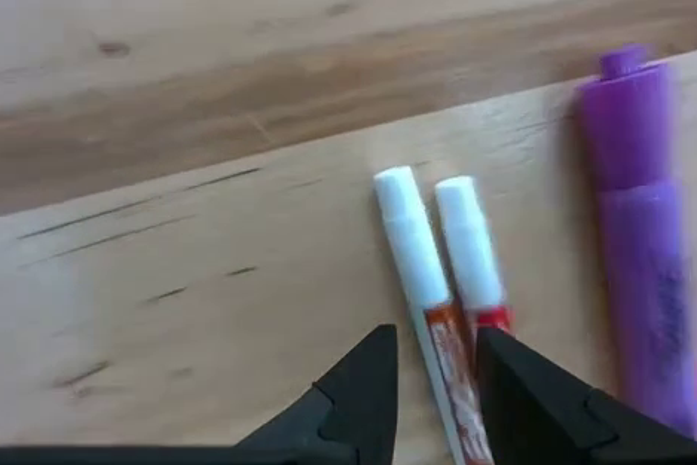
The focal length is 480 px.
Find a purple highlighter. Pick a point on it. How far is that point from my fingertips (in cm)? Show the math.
Where the fingertips would meet: at (444, 351), depth ~ 11.0 cm
Purple highlighter: at (626, 100), depth ~ 10.4 cm
Ahead = object depth - fingertip depth = 10.4 - 11.0 = -0.6 cm
Right of the fingertips ~ 3.9 cm
Down from the fingertips ~ -5.5 cm
Straight-line distance = sqrt(ahead**2 + right**2 + down**2) = sqrt((-0.6)**2 + 3.9**2 + (-5.5)**2) = 6.8 cm
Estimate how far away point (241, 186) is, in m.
0.102
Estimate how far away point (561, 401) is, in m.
0.071
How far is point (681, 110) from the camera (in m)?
0.120
